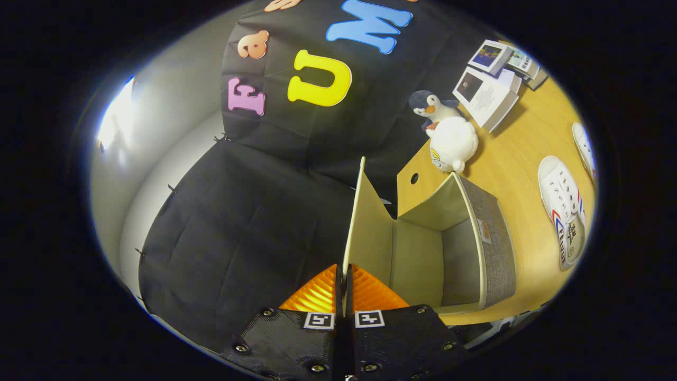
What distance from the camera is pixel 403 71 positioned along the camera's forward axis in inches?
19.58

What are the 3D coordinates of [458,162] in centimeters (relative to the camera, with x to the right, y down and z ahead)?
(31.7, -10.9, 39.3)

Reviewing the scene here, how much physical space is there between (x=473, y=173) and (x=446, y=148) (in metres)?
0.116

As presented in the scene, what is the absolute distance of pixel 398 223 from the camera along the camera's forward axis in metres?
0.376

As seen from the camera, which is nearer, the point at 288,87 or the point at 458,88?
the point at 458,88

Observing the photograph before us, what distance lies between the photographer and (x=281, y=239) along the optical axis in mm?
787

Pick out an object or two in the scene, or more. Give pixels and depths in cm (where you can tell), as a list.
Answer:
- plush penguin (422,101): 41.7 cm
- wooden table (521,143)
- grey fabric storage box (500,248)

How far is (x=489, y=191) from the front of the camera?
32.1cm

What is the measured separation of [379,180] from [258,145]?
861 mm

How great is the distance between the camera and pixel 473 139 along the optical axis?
1.119ft

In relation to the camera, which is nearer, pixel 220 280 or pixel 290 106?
pixel 220 280

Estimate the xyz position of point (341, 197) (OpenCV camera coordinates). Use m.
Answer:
(-0.012, -0.001, 1.063)

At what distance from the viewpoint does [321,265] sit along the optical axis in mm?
792

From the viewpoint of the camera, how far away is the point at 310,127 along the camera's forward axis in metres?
0.858

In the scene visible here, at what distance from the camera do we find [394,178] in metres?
1.016

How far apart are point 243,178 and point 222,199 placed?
7.83 inches

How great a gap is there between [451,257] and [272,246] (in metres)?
0.736

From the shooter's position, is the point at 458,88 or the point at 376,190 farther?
the point at 376,190
